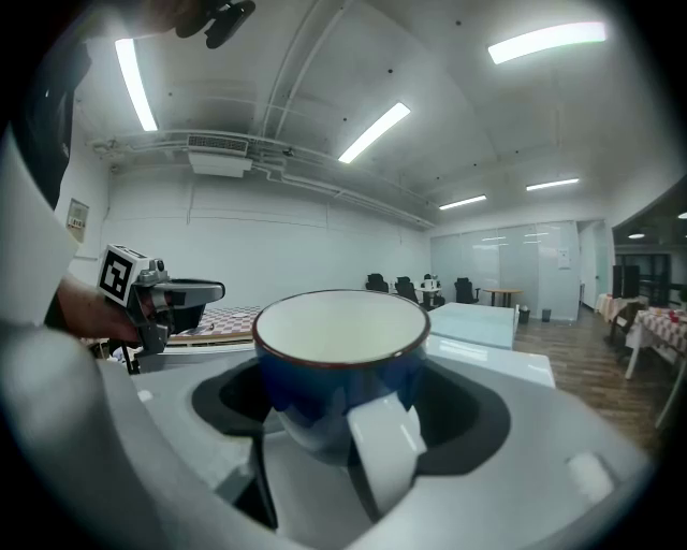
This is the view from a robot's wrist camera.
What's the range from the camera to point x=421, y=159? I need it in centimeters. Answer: 325 centimetres
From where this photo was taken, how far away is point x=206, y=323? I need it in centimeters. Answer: 115 centimetres
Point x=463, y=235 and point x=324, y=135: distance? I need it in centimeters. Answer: 489 centimetres
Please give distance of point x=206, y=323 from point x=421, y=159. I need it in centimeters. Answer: 495 centimetres
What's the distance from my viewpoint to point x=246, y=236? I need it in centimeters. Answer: 269 centimetres
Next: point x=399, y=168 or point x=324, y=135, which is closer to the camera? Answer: point x=324, y=135
